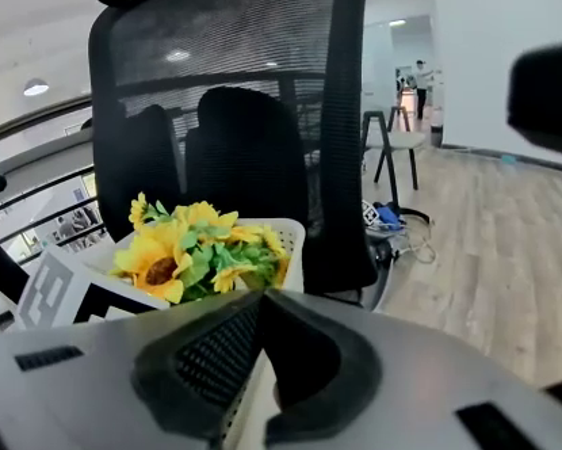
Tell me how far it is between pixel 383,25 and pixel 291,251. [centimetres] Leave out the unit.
551.8

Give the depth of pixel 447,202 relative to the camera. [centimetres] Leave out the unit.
121.2

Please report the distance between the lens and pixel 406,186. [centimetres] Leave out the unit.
150.2

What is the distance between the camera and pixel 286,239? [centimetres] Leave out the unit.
23.0

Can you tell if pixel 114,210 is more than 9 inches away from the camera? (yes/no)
Yes.

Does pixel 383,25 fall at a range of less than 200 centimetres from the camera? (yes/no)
No.

